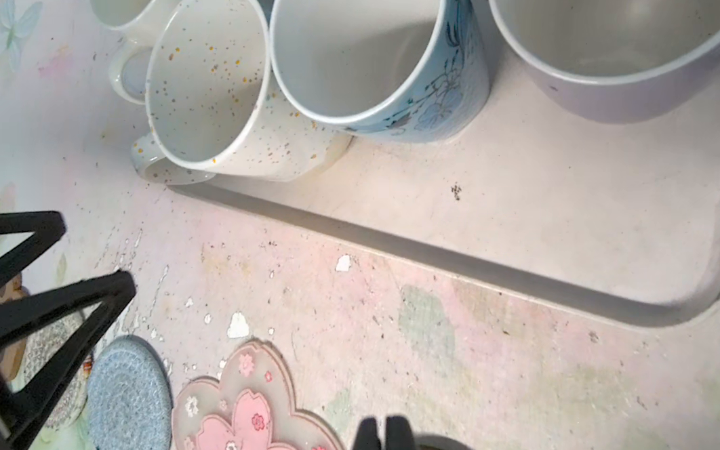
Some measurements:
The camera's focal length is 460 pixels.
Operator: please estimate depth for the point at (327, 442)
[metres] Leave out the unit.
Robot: 0.299
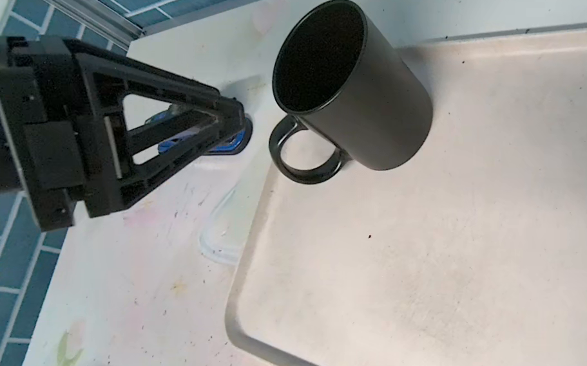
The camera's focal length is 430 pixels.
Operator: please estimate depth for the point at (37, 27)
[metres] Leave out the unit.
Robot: 0.766
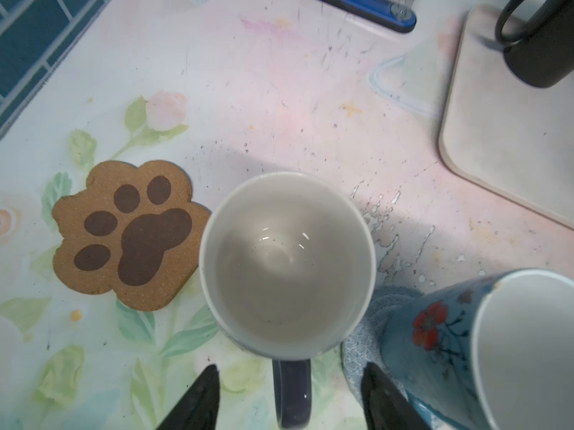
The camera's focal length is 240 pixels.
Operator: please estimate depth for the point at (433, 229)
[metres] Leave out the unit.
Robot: 0.231
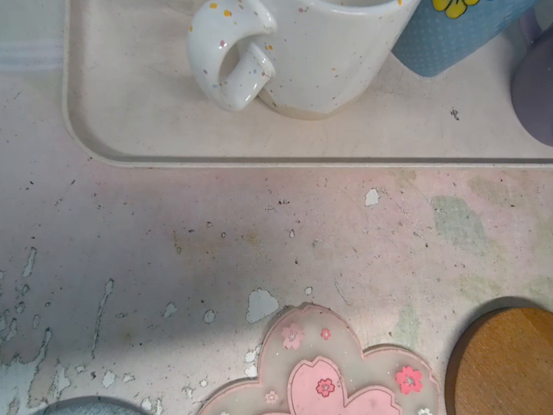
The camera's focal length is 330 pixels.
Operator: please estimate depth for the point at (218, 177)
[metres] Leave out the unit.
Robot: 0.214
